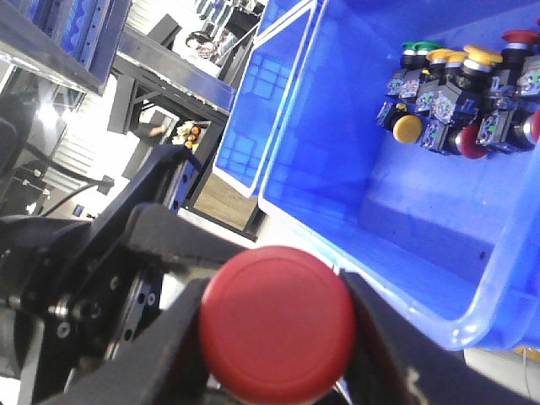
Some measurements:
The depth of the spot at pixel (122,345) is 167 millimeters.
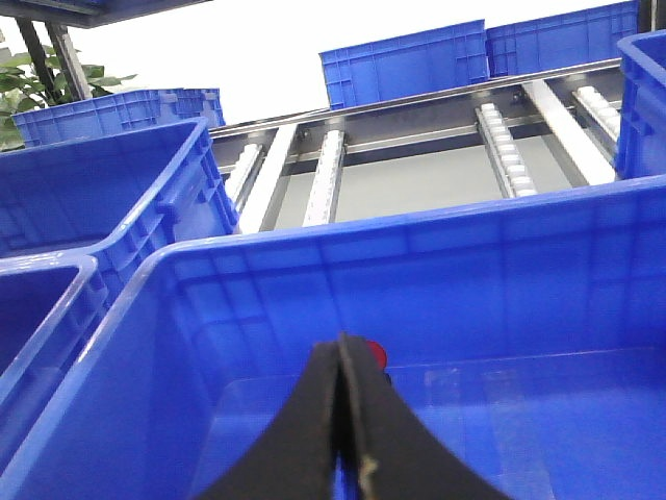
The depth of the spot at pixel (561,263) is 384 millimeters.
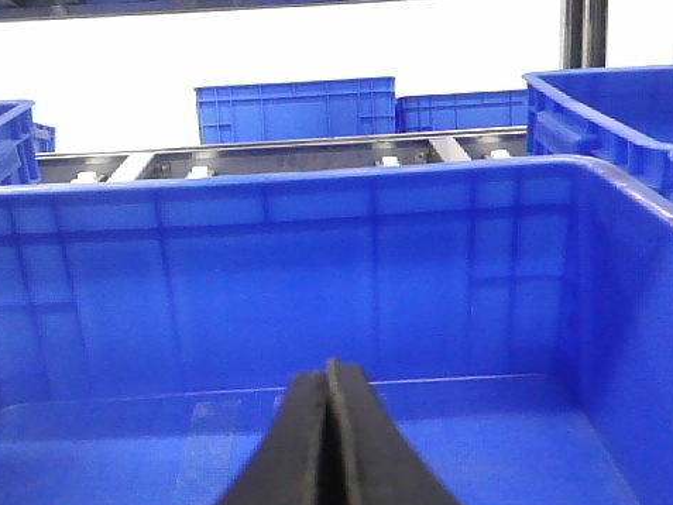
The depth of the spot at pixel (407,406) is 463 millimeters.
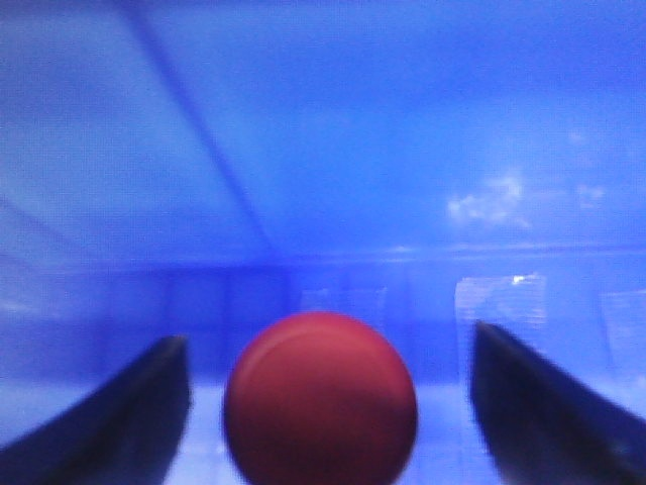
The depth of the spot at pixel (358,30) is 77 millimeters.
